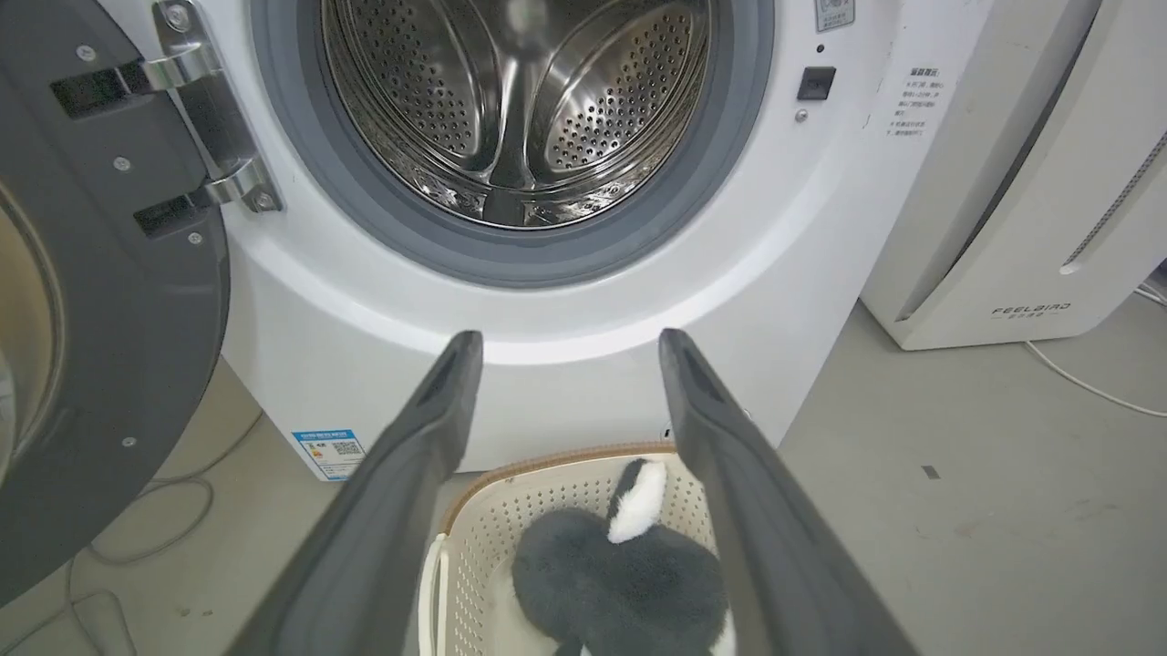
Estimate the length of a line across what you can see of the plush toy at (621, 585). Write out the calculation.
Real span ≈ 17.4 cm
Endpoints: (542, 630), (698, 543)
Span in pixels = √((698 - 542)² + (630 - 543)²) = 179 px
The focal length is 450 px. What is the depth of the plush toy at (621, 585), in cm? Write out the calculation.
Depth = focal length × real span / span in pixels = 450 × 17.4 / 179 = 43.7 cm
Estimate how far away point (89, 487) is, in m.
0.291
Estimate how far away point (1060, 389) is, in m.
0.712
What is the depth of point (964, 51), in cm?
28.6
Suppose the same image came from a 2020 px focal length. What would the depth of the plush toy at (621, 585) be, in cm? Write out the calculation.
Depth = focal length × real span / span in pixels = 2020 × 17.4 / 179 = 196.4 cm
